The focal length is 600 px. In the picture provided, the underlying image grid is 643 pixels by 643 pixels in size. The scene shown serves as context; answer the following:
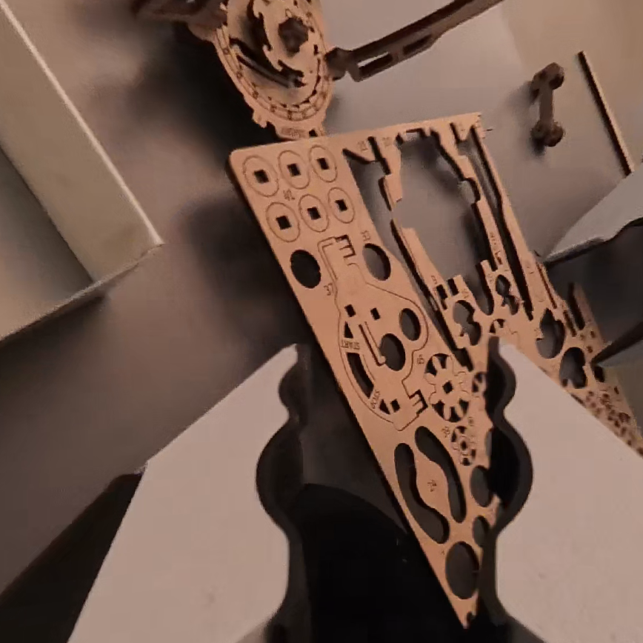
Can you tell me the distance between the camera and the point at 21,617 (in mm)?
73

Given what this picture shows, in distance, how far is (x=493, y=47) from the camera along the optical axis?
0.893 feet

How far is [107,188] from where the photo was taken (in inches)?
4.81

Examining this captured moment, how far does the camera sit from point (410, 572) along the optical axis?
15.2cm

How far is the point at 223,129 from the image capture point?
0.178 meters

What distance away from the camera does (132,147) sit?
0.529ft

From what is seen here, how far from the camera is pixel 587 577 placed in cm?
6.8

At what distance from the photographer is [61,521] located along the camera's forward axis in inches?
5.06
